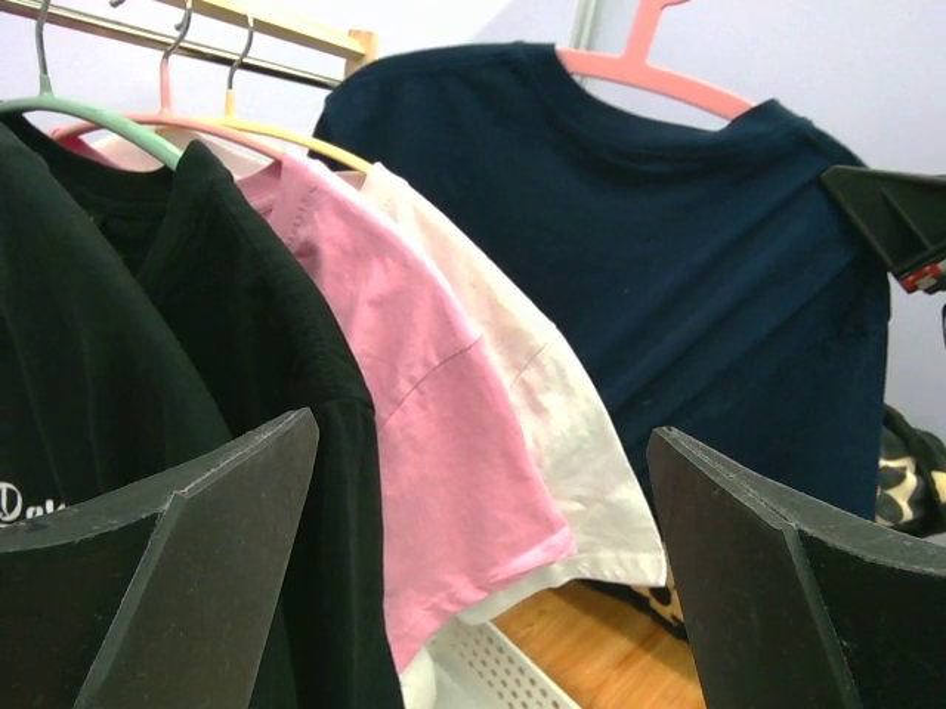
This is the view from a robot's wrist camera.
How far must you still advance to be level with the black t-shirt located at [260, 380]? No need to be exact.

5 cm

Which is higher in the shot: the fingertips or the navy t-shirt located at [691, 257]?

the navy t-shirt located at [691, 257]

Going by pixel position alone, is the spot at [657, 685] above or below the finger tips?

below

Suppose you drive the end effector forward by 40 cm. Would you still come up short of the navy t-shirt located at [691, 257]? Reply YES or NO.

NO

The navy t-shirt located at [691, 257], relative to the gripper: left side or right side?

right

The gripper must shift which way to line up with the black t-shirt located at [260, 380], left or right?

left

